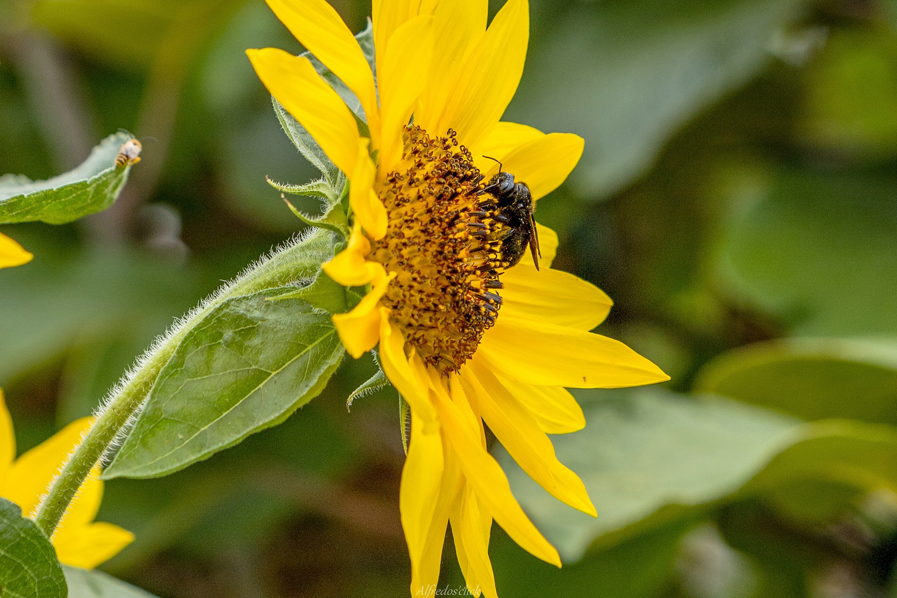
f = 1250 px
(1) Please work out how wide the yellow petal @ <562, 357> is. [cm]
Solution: 1.0
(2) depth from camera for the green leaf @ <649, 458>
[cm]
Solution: 32.4
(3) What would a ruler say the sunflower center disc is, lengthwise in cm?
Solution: 4.1
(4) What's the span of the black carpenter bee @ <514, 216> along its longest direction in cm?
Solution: 2.1
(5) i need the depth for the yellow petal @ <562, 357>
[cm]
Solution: 21.4
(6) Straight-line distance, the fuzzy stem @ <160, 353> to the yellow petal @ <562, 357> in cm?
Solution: 6.9
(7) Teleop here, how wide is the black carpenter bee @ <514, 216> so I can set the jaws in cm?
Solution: 0.7
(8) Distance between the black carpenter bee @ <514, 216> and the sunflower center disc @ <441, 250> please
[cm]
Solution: 1.6
